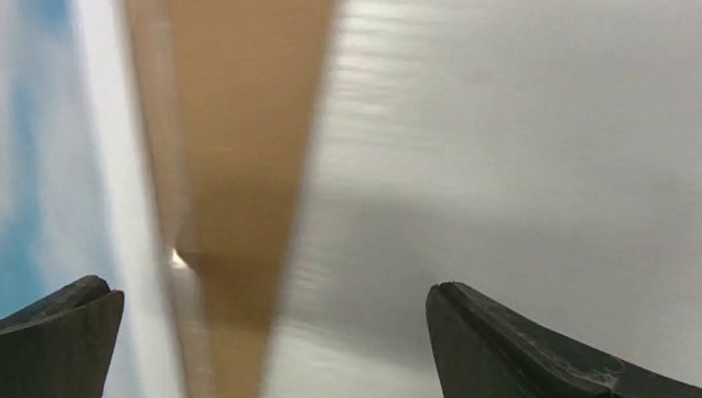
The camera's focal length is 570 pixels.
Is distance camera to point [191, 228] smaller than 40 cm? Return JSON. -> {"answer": true}
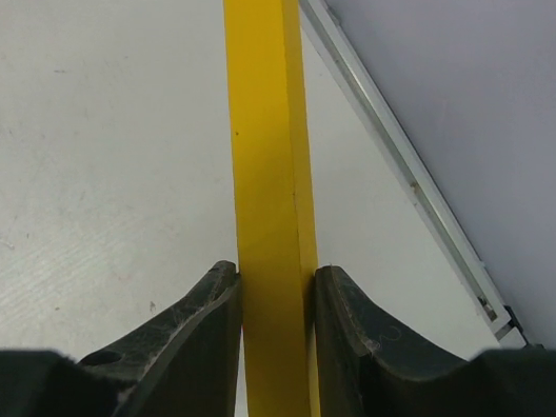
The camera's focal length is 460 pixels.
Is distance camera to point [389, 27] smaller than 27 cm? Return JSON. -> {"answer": false}
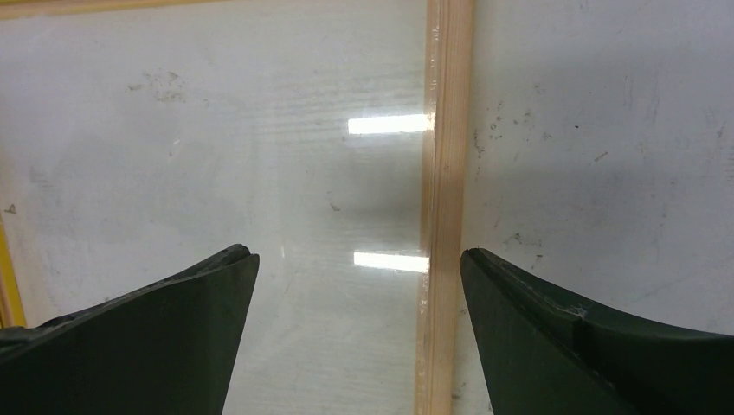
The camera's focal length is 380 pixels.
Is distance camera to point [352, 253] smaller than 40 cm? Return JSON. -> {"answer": true}
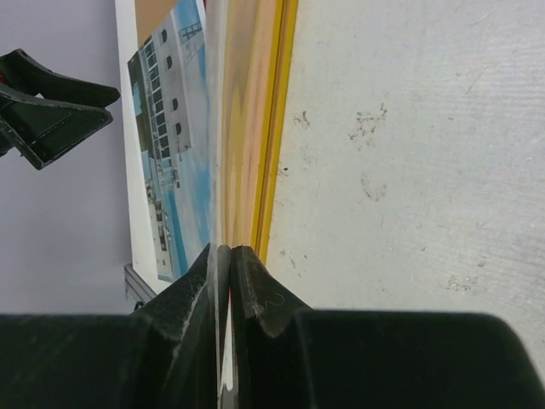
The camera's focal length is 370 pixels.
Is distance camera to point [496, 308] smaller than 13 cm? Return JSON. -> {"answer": false}
